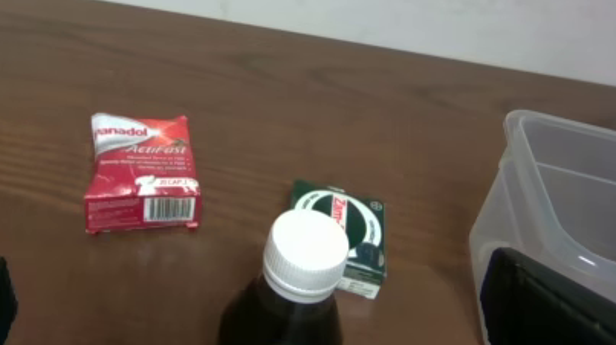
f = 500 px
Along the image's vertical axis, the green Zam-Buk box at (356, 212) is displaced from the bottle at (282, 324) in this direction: up.
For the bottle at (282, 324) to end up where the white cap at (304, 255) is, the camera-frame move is 7 mm right, 29 mm up and 10 mm back.
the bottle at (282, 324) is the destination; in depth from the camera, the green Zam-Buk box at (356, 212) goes closer
